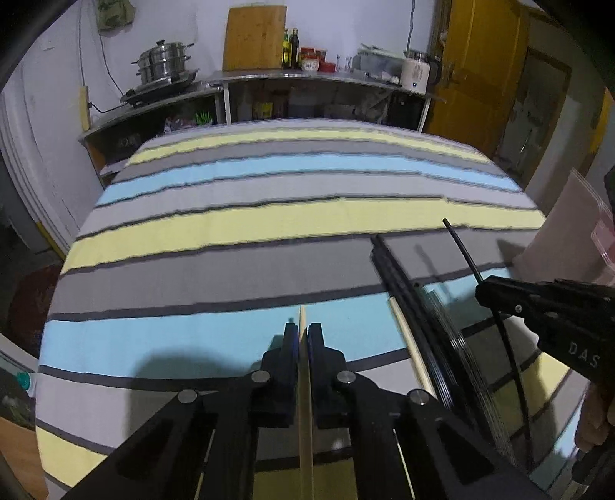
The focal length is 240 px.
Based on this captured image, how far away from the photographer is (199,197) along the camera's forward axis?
21.7cm

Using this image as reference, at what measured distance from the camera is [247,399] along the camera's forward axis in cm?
6.7

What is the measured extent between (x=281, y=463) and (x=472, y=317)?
0.172m

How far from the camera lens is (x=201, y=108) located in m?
0.785

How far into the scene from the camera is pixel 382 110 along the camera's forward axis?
1.185 m

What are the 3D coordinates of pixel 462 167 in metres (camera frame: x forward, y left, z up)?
(0.327, -0.284, 0.182)

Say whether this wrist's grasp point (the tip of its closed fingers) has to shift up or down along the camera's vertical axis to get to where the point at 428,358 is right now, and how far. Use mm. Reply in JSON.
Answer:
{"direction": "down", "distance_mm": 25}

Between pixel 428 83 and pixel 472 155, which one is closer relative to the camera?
pixel 472 155

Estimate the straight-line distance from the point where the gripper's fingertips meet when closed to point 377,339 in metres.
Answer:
0.050

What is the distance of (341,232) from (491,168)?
1.520 feet

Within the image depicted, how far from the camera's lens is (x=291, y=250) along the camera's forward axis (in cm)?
18.2

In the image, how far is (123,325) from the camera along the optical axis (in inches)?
5.17

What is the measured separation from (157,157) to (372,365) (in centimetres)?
37.8

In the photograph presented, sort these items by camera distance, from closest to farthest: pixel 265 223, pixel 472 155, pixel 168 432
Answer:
pixel 168 432 < pixel 265 223 < pixel 472 155

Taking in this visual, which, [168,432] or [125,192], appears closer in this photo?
[168,432]

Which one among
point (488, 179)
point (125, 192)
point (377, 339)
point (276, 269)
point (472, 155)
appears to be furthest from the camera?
point (472, 155)

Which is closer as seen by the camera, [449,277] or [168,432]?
[168,432]

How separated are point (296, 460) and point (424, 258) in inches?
7.06

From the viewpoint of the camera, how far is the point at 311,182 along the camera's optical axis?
24.0 cm

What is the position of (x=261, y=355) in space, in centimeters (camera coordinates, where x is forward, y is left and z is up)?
(13.3, 2.6, -5.2)

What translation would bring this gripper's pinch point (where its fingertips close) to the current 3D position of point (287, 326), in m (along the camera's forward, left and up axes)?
(-0.016, 0.008, 0.006)

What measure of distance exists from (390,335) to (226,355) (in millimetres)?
105

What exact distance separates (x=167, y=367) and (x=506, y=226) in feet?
1.312

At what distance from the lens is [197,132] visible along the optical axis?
0.332 meters

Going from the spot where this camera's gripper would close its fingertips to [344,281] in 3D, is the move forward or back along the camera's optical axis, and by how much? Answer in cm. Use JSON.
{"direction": "forward", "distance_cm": 3.8}

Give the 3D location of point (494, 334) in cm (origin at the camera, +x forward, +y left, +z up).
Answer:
(14.3, -15.8, -5.5)

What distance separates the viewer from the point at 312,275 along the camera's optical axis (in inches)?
6.67
